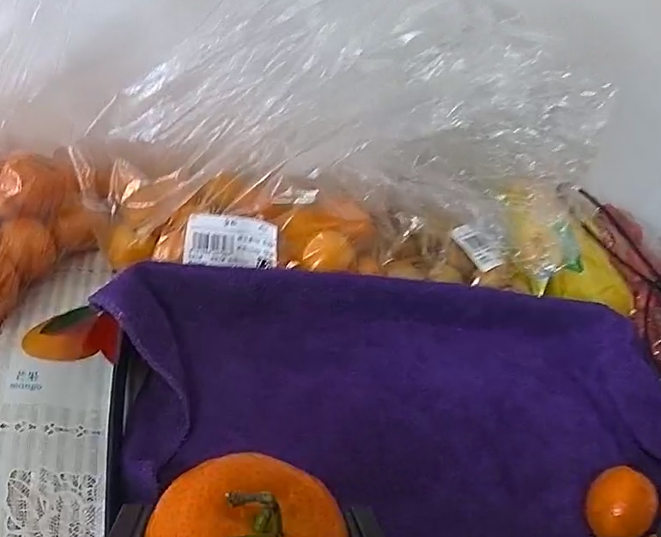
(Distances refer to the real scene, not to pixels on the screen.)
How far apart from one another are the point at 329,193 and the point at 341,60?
7.6 centimetres

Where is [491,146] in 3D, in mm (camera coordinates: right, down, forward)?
(105, -82, 327)

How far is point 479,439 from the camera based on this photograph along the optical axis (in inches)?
10.78

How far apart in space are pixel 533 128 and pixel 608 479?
0.712 ft

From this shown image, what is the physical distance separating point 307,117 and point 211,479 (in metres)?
0.22

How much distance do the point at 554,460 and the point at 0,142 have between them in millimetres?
374

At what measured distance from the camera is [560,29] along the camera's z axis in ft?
1.17

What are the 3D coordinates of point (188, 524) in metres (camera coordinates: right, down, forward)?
(-0.026, 0.047, 0.088)

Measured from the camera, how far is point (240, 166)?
11.02 inches

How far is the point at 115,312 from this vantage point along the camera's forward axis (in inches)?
9.07

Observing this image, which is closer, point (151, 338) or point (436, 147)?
point (151, 338)

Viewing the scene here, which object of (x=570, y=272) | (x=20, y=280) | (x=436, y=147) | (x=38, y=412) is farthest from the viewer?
(x=570, y=272)

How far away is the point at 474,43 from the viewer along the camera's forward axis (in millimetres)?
284

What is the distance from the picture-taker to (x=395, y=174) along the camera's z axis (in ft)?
1.02

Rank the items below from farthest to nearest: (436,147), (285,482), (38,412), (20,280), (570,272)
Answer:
(570,272), (436,147), (20,280), (38,412), (285,482)

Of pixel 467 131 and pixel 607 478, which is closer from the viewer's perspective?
pixel 607 478

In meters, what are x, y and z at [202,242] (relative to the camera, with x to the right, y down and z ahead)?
(-0.071, -0.016, 0.291)

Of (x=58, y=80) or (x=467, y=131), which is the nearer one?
(x=58, y=80)

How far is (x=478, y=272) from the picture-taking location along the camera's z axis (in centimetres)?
33.5

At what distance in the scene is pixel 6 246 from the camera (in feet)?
0.85

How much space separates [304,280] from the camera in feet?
0.95

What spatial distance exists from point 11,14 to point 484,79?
26.3 centimetres

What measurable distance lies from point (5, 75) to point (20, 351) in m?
0.15
